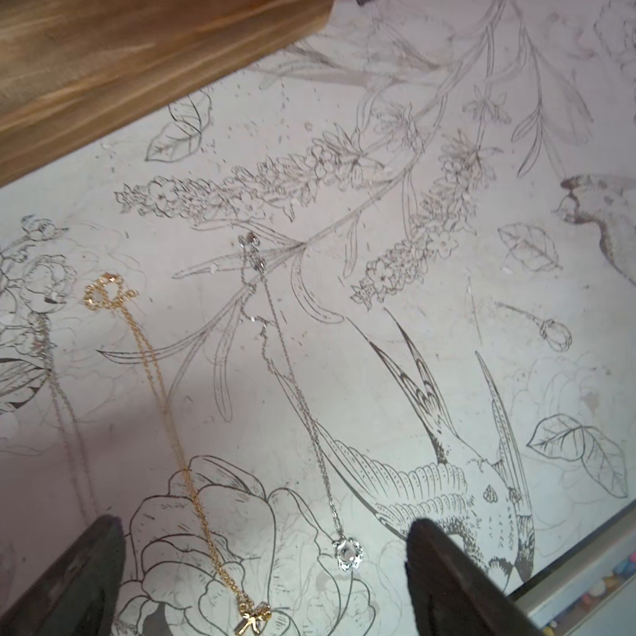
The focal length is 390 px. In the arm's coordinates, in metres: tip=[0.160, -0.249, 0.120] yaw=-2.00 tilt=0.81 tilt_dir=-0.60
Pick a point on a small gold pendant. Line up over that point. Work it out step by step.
Small gold pendant: at (257, 617)
Where the gripper would land: (229, 499)
Offset right in the picture ≈ 0.015 m
Offset up in the picture ≈ -0.049 m
Picture right, in the arm's axes = (cos(yaw), sin(yaw)) = (cos(-2.00), sin(-2.00)) = (-0.416, -0.909)
Picture up, in the arm's axes = (-sin(yaw), cos(yaw)) = (0.909, -0.416)
Move = offset right * picture right + offset up * picture up = 0.015 * (-0.416, -0.909) + (-0.049) * (0.909, -0.416) = (-0.051, 0.007) m
New position = tip + move = (0.160, -0.249) + (-0.051, 0.007) = (0.109, -0.242) m
Length of the move = sqrt((-0.051)^2 + 0.007^2) = 0.051 m
Lined up before moving (within 0.02 m)? 0.051 >= 0.02, so no
